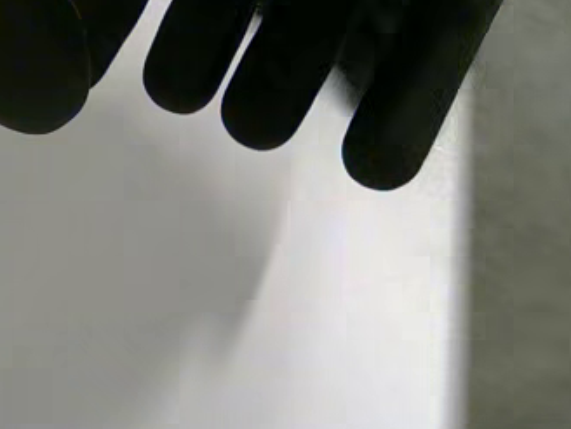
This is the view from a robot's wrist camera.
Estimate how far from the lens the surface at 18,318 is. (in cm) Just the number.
14.8

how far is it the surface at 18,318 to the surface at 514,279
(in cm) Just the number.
84.1

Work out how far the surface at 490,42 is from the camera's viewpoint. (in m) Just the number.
0.721

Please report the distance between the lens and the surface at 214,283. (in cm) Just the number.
19.4

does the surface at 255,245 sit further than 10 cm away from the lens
yes

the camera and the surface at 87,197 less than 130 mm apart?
no

